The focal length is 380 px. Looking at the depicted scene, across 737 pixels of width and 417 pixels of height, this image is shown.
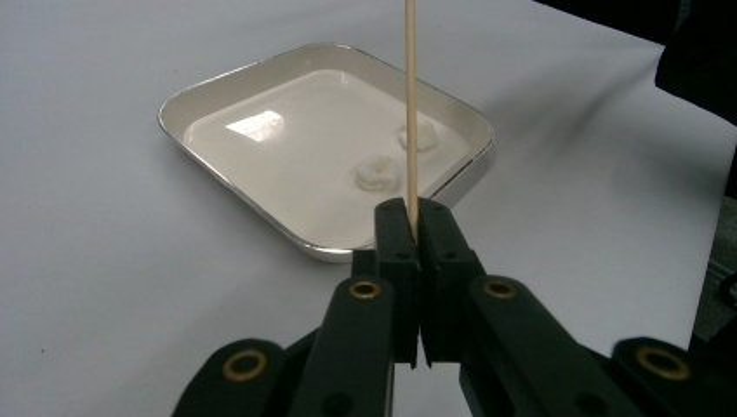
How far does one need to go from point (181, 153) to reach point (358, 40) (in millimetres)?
196

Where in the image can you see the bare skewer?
[411, 105]

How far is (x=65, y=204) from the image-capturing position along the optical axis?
0.573 ft

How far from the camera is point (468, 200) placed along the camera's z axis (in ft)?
0.688

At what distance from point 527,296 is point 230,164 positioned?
17.5 centimetres

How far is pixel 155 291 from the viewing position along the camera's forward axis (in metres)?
0.152

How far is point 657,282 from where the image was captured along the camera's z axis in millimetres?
185

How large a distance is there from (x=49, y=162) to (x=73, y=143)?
16 millimetres

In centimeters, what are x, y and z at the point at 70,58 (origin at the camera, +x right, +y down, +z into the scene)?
(-20.5, -10.3, 25.7)

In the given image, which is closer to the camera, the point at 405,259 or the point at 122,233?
the point at 405,259

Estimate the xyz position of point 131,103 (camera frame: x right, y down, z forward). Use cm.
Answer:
(-14.7, -6.5, 23.2)

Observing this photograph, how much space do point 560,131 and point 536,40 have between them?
162 mm

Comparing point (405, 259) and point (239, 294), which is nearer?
point (405, 259)

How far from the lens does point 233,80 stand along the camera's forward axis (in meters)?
0.235

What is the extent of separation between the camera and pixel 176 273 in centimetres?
15.8

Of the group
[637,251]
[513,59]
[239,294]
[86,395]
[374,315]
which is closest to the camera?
[374,315]

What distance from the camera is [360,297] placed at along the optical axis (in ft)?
0.223

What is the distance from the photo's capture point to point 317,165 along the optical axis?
0.211m
